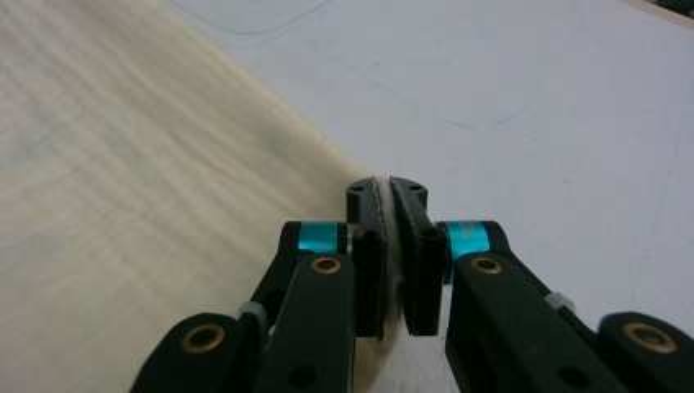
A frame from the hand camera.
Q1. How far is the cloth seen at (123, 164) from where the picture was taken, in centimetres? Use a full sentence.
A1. The distance from the camera to the cloth seen at (123, 164) is 14.1 cm.

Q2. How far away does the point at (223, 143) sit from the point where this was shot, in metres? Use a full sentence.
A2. The depth of the point at (223, 143) is 0.142 m.

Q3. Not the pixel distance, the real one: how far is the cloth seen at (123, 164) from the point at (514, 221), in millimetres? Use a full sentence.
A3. The distance from the cloth seen at (123, 164) to the point at (514, 221) is 159 mm.

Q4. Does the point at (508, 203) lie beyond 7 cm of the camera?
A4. Yes.

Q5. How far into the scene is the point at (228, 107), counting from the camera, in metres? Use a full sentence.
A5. The depth of the point at (228, 107) is 0.155 m.

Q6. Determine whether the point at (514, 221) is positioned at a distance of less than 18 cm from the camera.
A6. Yes.

